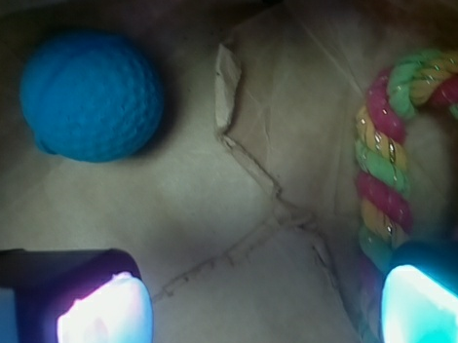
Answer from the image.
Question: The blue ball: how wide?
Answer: Around 1.6 in

